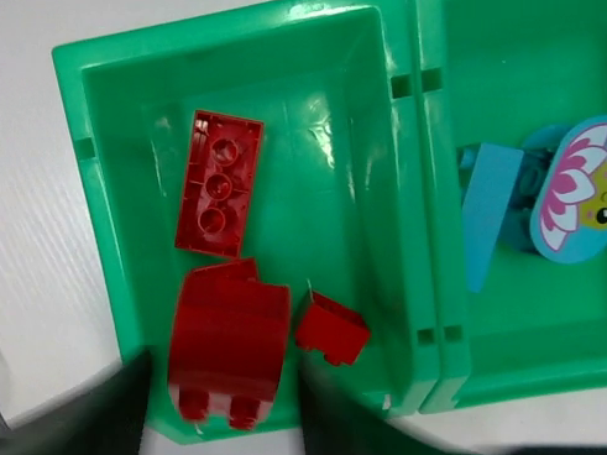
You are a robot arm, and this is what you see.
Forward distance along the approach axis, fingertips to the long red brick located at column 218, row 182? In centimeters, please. 10.1
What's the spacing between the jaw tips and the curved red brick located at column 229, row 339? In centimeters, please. 0.7
